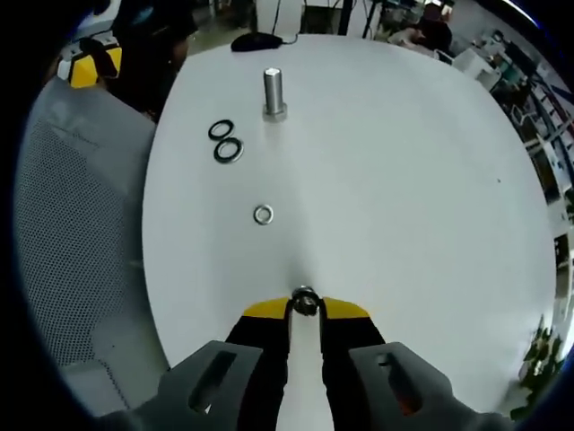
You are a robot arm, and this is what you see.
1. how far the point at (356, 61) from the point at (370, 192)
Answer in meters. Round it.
Around 0.31 m.
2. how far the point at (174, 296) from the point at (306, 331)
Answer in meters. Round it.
Around 0.14 m.
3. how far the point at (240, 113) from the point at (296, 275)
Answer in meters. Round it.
Around 0.21 m.
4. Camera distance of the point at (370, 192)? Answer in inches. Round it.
That's 7 in.
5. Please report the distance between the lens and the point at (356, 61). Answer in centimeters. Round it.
It's roughly 28 cm from the lens.
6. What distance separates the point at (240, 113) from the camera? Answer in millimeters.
Roughly 218 mm.
